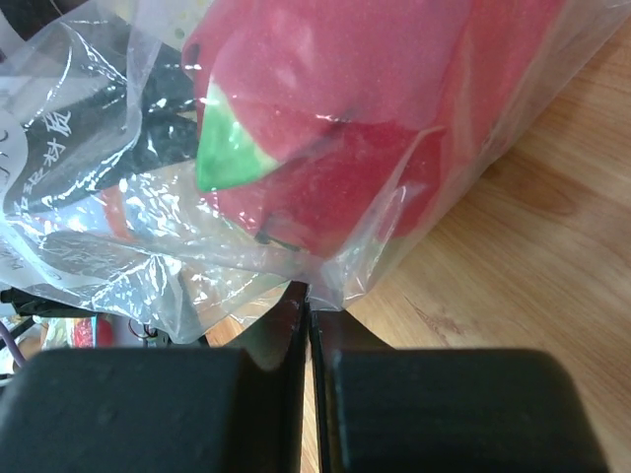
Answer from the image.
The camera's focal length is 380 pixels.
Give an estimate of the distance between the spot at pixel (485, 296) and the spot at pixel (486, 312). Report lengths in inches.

About 0.2 inches apart.

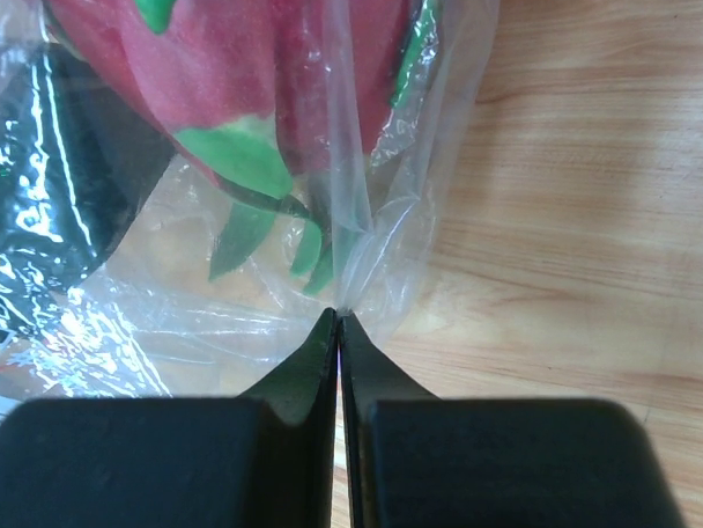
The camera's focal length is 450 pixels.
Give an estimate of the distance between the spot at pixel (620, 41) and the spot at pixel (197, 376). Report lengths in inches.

About 9.2 inches apart.

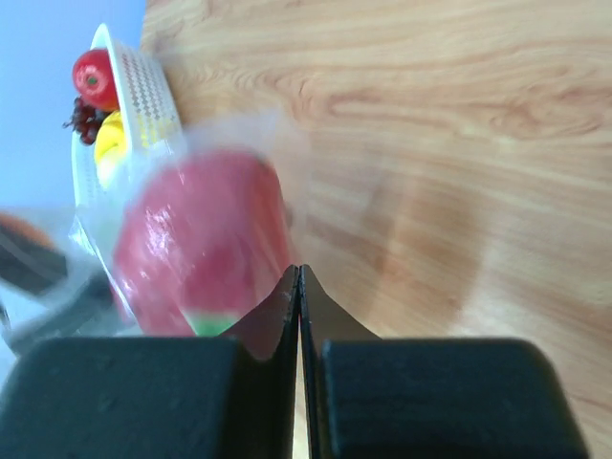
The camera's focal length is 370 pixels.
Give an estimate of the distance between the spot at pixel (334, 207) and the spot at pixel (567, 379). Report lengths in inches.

About 6.6 inches apart.

